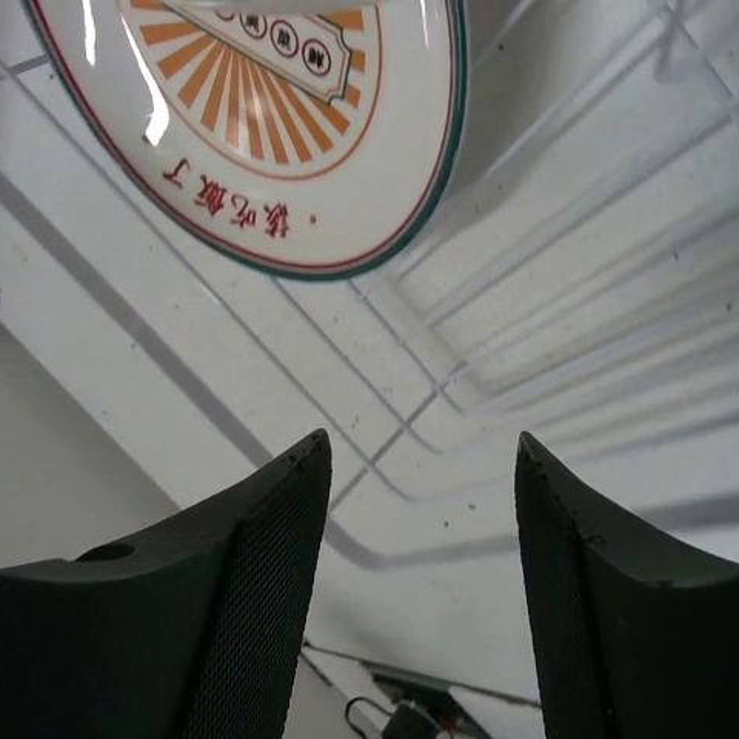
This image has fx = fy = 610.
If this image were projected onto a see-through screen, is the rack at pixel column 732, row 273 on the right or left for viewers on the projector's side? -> Right.
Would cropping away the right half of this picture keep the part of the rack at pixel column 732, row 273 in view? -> No.
